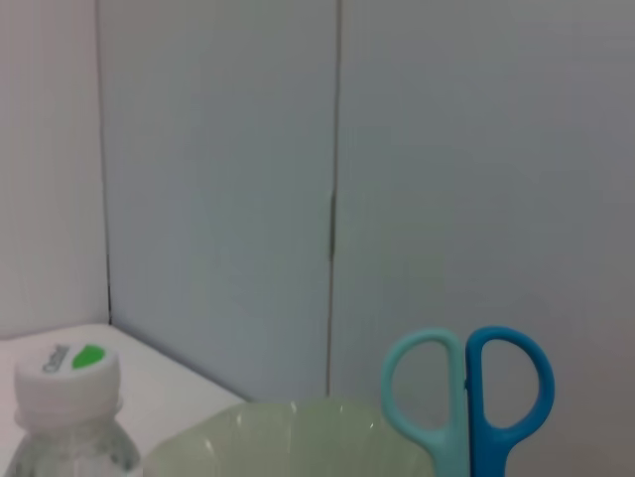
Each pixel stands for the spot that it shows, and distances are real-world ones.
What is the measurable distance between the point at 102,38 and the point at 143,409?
1.356 ft

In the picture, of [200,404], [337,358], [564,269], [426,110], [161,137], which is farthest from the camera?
[161,137]

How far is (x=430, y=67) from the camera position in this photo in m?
0.38

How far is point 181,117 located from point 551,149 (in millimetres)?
376

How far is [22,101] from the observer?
65.1 cm

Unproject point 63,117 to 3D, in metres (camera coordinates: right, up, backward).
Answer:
(-0.293, 0.137, -0.683)

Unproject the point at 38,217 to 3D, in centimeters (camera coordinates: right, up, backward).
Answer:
(-32.3, 2.6, -68.6)

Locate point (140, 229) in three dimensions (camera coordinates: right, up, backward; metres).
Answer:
(-0.206, 0.012, -0.677)

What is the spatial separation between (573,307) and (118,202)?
1.775ft

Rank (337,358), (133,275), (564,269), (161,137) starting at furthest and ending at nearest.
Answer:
(133,275), (161,137), (337,358), (564,269)

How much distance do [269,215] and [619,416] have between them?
0.980 feet

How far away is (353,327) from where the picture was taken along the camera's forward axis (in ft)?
1.47

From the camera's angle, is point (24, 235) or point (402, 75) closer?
point (402, 75)

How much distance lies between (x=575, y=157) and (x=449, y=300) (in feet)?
0.38

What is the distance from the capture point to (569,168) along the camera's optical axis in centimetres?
32.0

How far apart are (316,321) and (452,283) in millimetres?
138

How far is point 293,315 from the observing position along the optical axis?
500mm

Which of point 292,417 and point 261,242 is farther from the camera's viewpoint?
point 261,242

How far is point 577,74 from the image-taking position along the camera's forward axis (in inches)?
12.30

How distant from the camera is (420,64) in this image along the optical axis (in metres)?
0.38

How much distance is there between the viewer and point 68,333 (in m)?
0.71

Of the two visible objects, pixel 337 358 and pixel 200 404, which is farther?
pixel 200 404

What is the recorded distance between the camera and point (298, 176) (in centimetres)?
47.4
